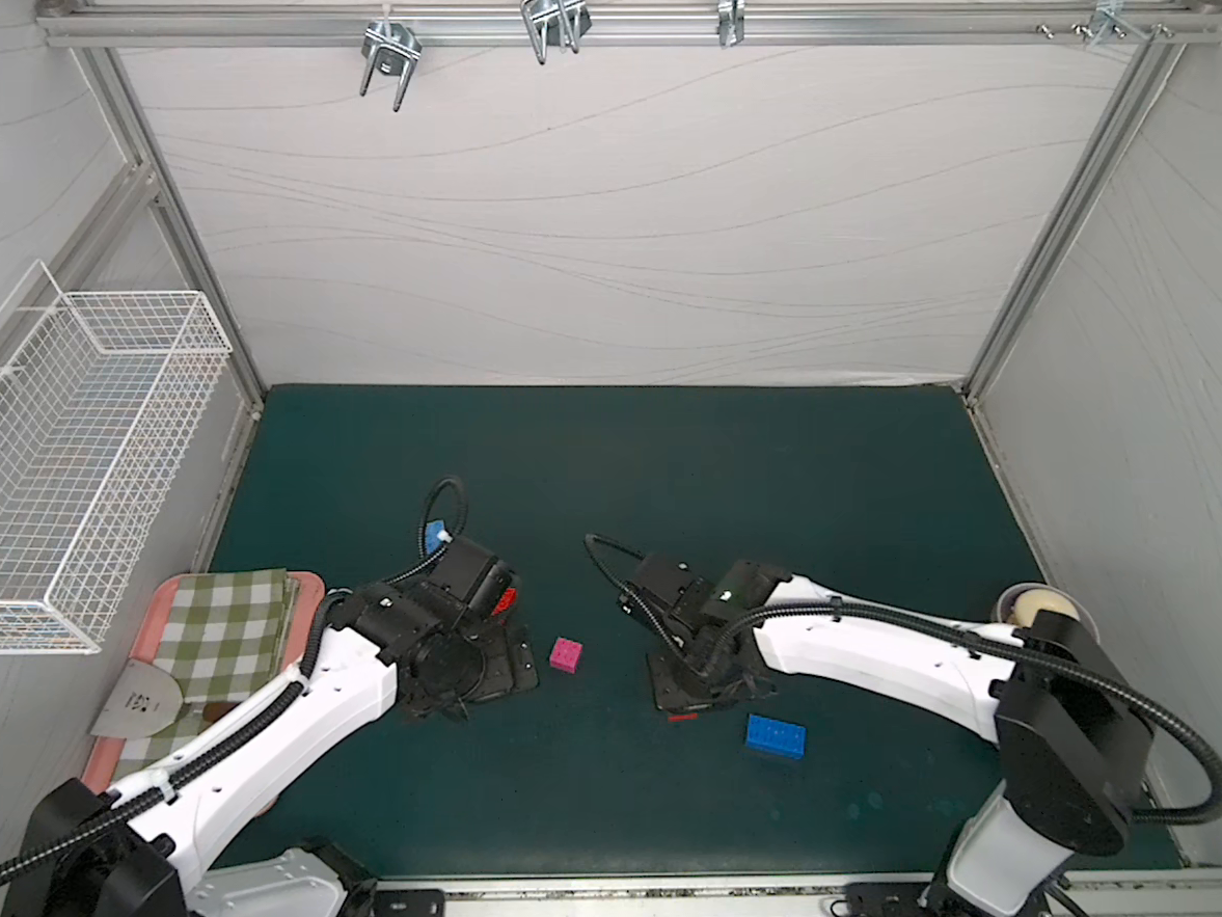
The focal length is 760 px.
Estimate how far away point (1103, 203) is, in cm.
98.6
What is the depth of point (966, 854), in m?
0.622
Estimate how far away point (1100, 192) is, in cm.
98.4
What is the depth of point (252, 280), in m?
1.092
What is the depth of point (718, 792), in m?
0.836
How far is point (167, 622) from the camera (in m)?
0.957
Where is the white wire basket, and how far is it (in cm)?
(99, 401), 77.8 cm
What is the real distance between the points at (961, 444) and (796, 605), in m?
0.753
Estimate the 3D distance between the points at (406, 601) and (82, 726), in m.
0.515
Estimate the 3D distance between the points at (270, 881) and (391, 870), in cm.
29.9
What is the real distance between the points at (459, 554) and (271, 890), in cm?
28.3
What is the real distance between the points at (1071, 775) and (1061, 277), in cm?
86.9
